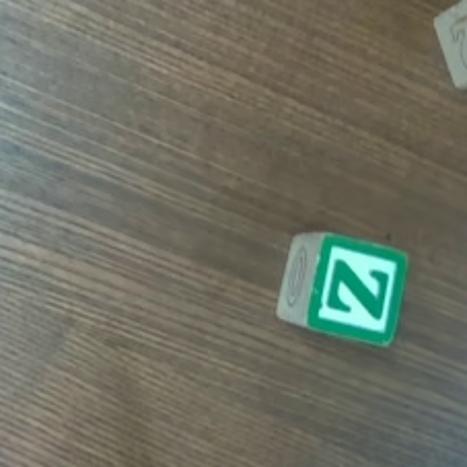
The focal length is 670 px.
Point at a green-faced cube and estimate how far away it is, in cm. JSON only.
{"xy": [342, 286], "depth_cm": 20.8}
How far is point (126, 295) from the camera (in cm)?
22.6
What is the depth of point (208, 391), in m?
0.226
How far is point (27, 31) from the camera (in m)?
0.236
